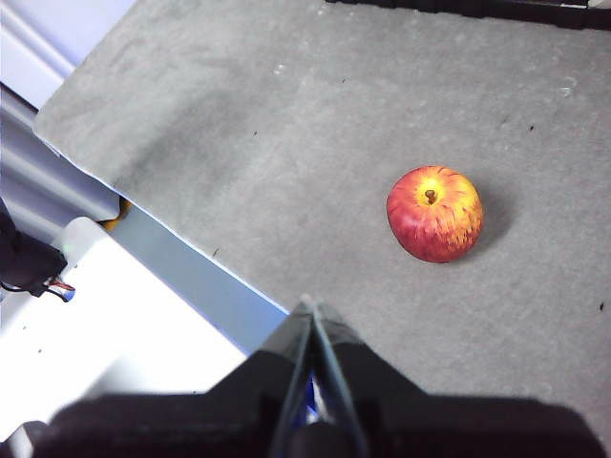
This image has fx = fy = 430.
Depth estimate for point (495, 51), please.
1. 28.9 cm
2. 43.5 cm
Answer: 2
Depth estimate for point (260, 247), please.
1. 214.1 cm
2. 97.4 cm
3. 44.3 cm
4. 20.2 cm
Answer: 3
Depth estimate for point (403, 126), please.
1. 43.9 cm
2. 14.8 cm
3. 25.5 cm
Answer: 1
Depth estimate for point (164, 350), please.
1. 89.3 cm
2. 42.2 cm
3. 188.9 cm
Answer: 2
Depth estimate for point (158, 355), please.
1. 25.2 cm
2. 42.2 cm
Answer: 2
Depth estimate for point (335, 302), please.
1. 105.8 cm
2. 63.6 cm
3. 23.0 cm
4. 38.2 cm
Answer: 4
